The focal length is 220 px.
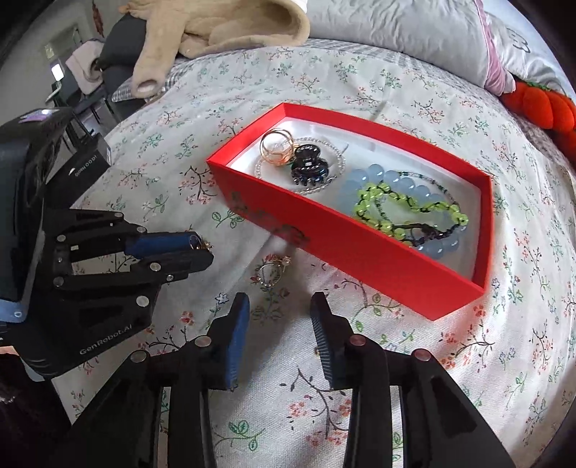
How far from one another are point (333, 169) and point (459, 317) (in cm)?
14.0

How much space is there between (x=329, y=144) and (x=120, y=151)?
35.5 cm

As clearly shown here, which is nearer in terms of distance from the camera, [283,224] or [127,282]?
[127,282]

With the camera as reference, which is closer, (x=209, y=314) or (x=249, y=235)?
(x=209, y=314)

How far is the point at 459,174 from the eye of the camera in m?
0.113

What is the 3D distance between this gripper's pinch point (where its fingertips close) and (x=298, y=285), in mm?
18

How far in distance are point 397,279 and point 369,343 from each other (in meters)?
0.047

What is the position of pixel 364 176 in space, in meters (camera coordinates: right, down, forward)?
(0.052, -0.042, 0.127)

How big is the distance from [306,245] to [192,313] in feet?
0.308

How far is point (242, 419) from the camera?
0.311 ft

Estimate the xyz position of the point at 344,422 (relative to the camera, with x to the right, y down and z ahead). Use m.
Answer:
(0.036, 0.102, 0.092)

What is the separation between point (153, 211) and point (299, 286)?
6.44 inches

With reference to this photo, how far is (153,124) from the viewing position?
0.999 ft

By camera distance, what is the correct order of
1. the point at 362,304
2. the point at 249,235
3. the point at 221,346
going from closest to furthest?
the point at 221,346, the point at 362,304, the point at 249,235

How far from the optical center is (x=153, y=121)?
1.032 feet

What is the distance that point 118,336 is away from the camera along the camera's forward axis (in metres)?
0.080

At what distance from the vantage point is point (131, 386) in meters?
0.049

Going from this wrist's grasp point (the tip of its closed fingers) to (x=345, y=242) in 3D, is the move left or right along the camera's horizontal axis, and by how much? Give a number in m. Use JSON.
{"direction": "right", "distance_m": 0.033}

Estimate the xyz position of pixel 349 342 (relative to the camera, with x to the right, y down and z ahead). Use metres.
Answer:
(0.026, 0.039, 0.077)

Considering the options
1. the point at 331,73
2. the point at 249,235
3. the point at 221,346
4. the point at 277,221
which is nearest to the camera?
the point at 221,346

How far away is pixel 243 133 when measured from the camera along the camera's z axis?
0.153 metres

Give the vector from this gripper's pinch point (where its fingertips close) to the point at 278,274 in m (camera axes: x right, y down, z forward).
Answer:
(-0.003, -0.015, 0.023)

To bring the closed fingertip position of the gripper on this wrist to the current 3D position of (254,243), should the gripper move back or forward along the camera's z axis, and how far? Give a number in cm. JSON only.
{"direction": "forward", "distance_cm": 4.0}

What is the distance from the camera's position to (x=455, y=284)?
2.99 inches

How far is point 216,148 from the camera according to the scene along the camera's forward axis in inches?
9.22

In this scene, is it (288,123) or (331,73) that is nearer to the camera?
(288,123)

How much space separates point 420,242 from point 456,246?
0.089 ft
